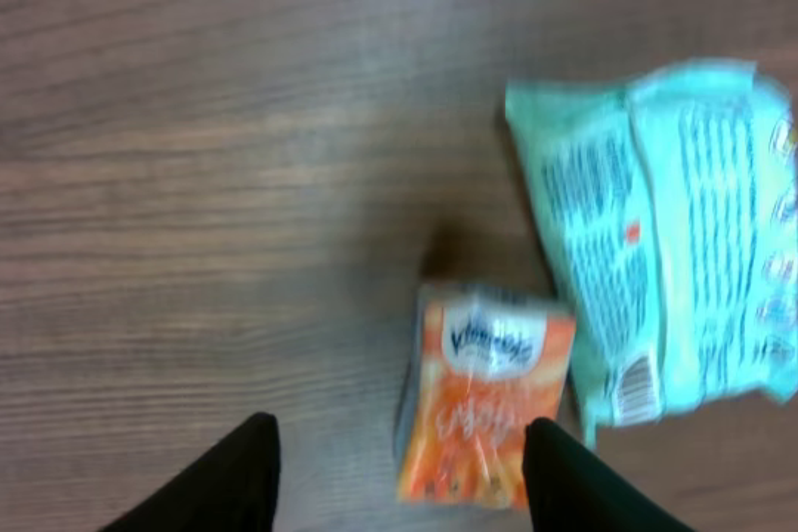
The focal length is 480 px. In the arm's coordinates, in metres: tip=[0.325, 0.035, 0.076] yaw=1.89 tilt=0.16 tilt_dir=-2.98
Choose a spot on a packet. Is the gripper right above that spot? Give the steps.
Packet: pixel (494, 334)
Where the gripper would land: (402, 298)
Error right in the picture ≈ 0.028 m
Error up in the picture ≈ 0.001 m
Picture right, in the arm's axes = (cos(yaw), sin(yaw)) = (cos(1.89), sin(1.89)) = (-0.314, 0.949)
Picture up, in the arm's axes = (-sin(yaw), cos(yaw)) = (-0.949, -0.314)
Move = error right * picture right + error up * picture up = 0.028 * (-0.314, 0.949) + 0.001 * (-0.949, -0.314) = (-0.010, 0.026) m
Target = tip + move = (0.325, 0.035) + (-0.010, 0.026) = (0.315, 0.061) m
Distance to move = sqrt((-0.010)^2 + 0.026^2) = 0.028 m
Lined up (within 0.02 m)? 0.028 >= 0.02, so no
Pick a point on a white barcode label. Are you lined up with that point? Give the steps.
White barcode label: pixel (636, 392)
Where the gripper would land: (402, 298)
Error right in the picture ≈ 0.080 m
Error up in the picture ≈ -0.026 m
Picture right, in the arm's axes = (cos(yaw), sin(yaw)) = (cos(1.89), sin(1.89)) = (-0.314, 0.949)
Picture up, in the arm's axes = (-sin(yaw), cos(yaw)) = (-0.949, -0.314)
Move = error right * picture right + error up * picture up = 0.080 * (-0.314, 0.949) + (-0.026) * (-0.949, -0.314) = (0.000, 0.084) m
Target = tip + move = (0.325, 0.035) + (0.000, 0.084) = (0.325, 0.119) m
Distance to move = sqrt(0.000^2 + 0.084^2) = 0.084 m
Lined up (within 0.02 m)? 0.084 >= 0.02, so no
